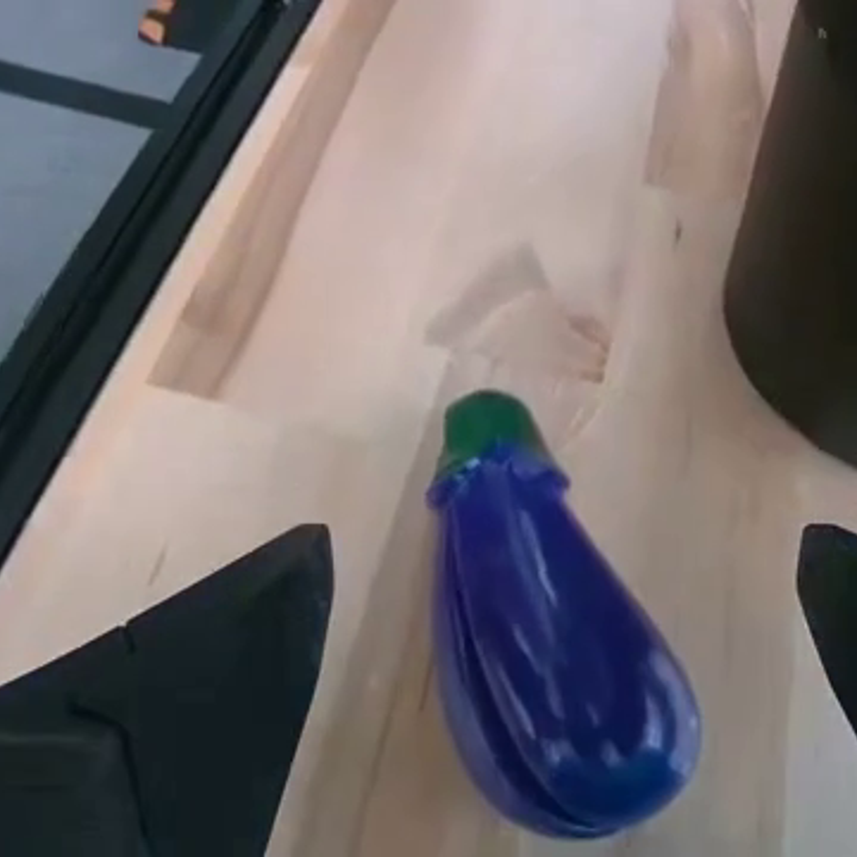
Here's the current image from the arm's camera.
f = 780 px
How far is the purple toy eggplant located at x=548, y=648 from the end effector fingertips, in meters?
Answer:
0.015 m
